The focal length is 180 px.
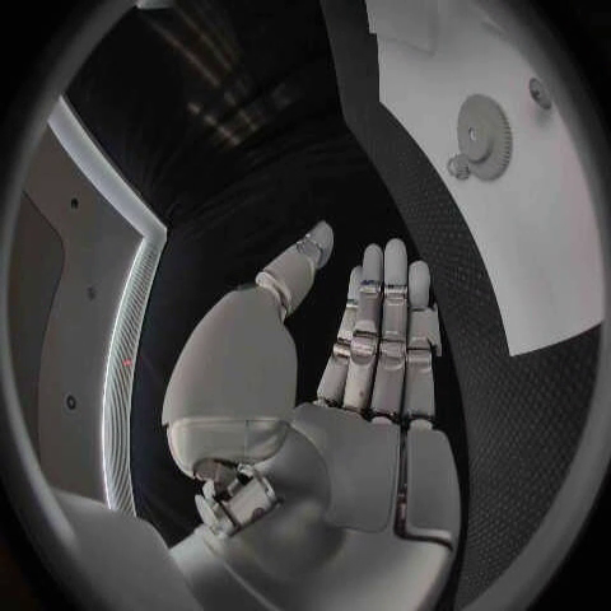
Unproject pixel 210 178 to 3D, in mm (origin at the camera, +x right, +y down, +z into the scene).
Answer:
(-864, -903, 1240)

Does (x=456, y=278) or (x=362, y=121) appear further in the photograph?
(x=362, y=121)

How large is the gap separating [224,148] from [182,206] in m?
0.761

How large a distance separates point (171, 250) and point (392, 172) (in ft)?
6.195

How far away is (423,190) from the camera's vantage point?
20.9cm

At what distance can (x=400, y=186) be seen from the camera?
281 millimetres

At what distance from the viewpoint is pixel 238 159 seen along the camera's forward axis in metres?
1.153

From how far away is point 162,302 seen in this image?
3.886 ft

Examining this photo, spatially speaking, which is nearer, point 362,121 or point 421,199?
point 421,199

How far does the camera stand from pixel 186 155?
1.000 m

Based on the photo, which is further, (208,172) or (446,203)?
(208,172)

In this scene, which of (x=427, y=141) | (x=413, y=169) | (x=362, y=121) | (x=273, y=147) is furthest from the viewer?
(x=273, y=147)

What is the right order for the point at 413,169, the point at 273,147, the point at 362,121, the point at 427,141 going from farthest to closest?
the point at 273,147
the point at 362,121
the point at 413,169
the point at 427,141

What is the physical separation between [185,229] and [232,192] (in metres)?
0.623

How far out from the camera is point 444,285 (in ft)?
0.709

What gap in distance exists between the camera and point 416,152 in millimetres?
187

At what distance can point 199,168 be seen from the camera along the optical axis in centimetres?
113.5

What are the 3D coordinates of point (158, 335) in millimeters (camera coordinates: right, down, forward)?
(-1202, 189, 1080)

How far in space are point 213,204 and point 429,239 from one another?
5.072 feet

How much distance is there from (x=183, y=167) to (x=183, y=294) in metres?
0.901

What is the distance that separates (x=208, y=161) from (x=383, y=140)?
1.450m

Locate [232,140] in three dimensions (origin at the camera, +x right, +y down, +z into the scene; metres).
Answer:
(-0.572, -1.000, 1.010)

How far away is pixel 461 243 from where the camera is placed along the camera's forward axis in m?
0.157
